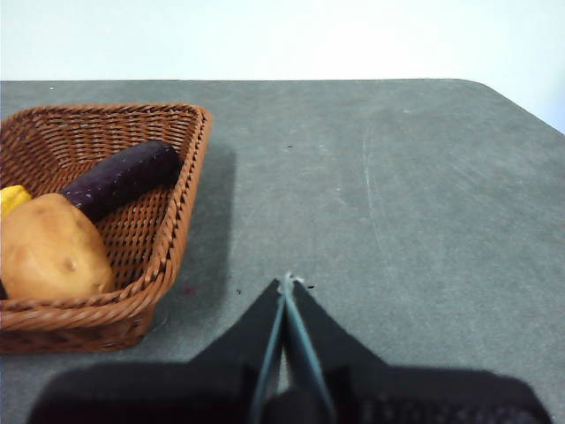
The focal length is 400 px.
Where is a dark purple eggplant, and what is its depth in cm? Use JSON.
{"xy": [147, 165], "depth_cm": 35.2}
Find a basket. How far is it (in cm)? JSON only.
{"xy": [51, 143], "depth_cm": 39.9}
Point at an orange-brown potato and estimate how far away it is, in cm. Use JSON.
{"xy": [54, 251], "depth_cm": 22.5}
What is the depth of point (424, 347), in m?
0.25
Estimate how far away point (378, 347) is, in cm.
25.3
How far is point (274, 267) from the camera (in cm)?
31.3
